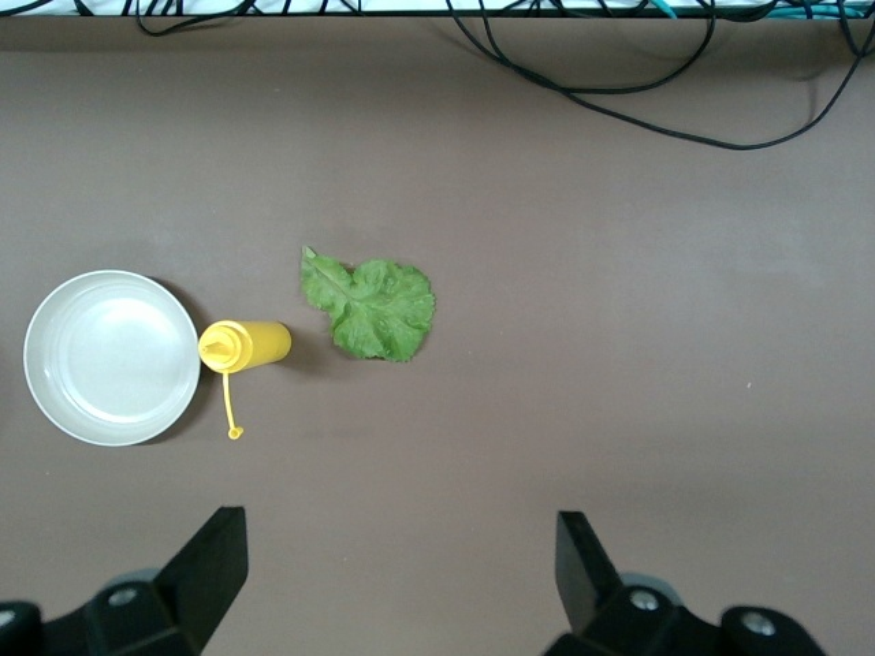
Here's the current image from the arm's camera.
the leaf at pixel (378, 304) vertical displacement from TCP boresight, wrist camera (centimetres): up by 3.8
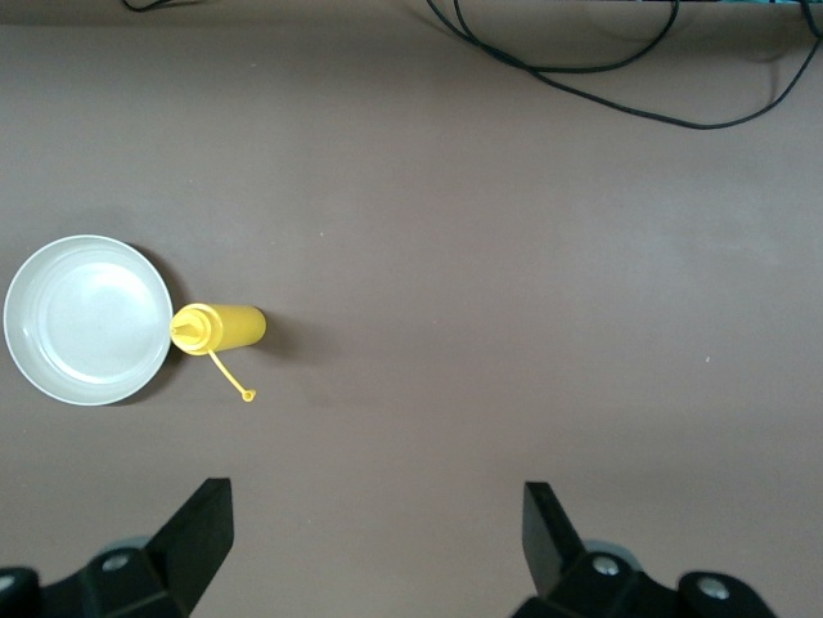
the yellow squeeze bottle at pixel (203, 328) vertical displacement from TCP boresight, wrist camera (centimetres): up by 1.1
